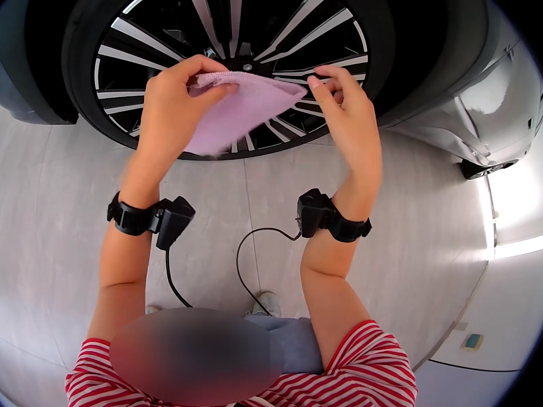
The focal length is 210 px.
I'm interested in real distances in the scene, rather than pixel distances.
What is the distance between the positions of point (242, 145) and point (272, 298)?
465 millimetres

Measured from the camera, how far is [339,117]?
0.186m

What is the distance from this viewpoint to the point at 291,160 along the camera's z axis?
0.735 meters

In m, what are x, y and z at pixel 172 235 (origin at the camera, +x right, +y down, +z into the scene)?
(-0.116, 0.038, 0.223)

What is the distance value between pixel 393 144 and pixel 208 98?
1238mm

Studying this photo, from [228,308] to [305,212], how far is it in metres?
0.474

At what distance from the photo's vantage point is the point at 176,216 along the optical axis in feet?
0.677

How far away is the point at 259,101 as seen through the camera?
227mm

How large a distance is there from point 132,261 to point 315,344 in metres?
0.259

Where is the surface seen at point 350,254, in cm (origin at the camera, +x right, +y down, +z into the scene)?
(11.9, 7.5, 28.9)

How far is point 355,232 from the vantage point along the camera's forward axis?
247mm

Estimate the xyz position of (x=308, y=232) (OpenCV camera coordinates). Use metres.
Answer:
(0.050, 0.038, 0.277)

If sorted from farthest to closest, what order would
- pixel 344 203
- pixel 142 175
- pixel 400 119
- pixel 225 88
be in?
pixel 400 119 > pixel 344 203 > pixel 225 88 > pixel 142 175

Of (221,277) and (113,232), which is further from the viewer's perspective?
(221,277)

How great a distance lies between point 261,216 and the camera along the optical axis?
2.185 feet

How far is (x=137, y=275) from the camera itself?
0.230m

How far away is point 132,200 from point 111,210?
2.6cm

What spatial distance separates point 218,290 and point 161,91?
0.557 meters

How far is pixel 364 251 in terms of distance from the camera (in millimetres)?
838

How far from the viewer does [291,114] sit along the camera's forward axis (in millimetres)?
507

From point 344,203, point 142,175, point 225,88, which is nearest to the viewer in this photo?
point 142,175

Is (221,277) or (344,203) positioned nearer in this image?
(344,203)
